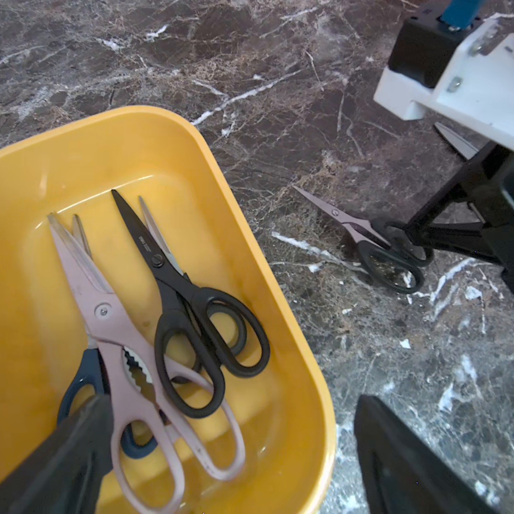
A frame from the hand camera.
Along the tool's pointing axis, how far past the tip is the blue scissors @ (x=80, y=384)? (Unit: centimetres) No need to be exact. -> approx. 8cm
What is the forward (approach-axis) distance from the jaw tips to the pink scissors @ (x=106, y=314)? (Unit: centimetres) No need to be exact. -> approx. 10cm
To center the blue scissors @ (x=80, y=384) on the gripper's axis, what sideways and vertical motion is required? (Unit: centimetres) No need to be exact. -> 10cm to the left, 8cm down
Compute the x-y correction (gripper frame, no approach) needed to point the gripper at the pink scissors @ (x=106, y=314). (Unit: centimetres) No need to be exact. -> 9cm to the left, 5cm down
